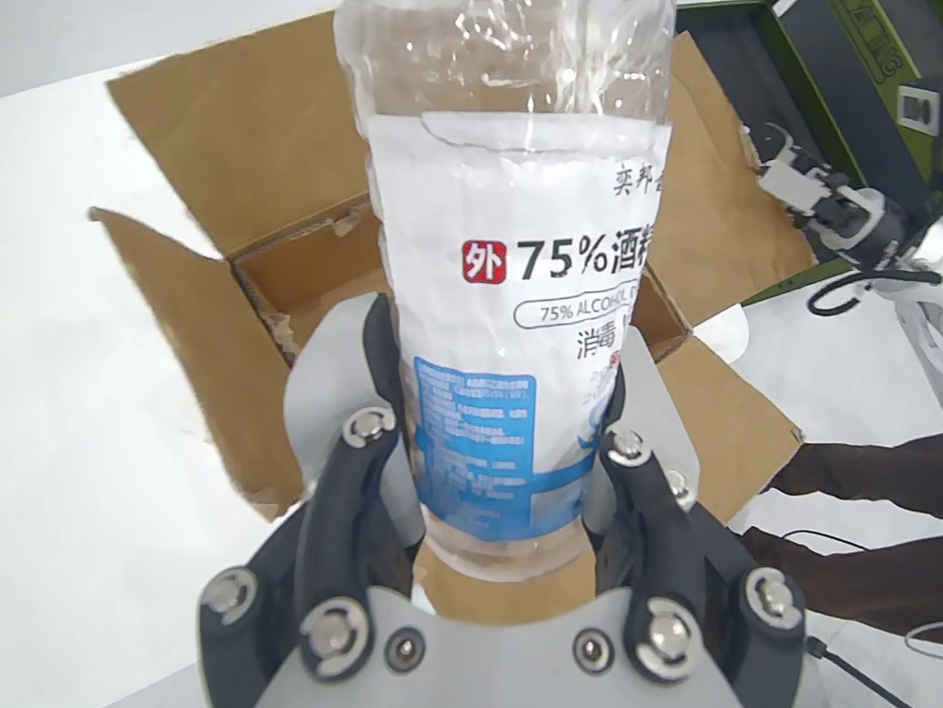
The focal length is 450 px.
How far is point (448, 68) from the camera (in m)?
0.07
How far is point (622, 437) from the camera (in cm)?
9.2
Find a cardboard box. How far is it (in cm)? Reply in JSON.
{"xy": [249, 127], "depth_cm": 26.5}
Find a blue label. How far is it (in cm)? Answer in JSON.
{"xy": [480, 481], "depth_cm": 10.2}
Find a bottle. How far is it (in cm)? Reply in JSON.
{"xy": [505, 42], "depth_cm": 6.5}
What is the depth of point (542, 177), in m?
0.07
